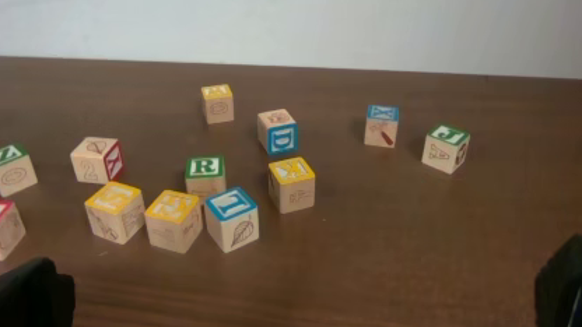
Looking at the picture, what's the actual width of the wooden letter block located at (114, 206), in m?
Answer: It's about 0.044 metres across.
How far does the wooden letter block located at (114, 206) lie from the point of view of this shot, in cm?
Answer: It's about 33.2 centimetres away.
